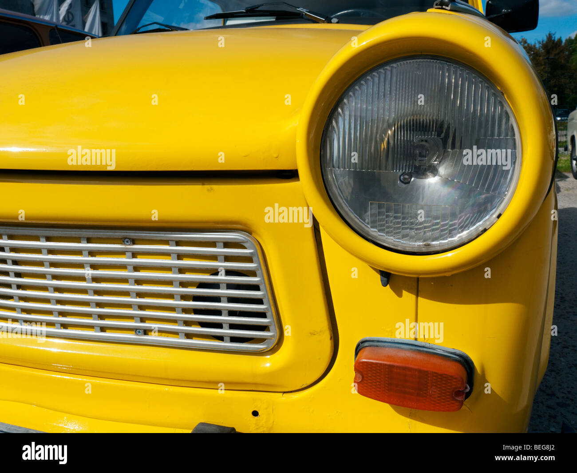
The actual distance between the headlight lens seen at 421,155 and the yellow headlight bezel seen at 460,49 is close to 0.093 meters.
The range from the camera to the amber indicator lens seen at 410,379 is 0.620 meters.
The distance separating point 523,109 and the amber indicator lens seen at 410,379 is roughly 0.249 meters.
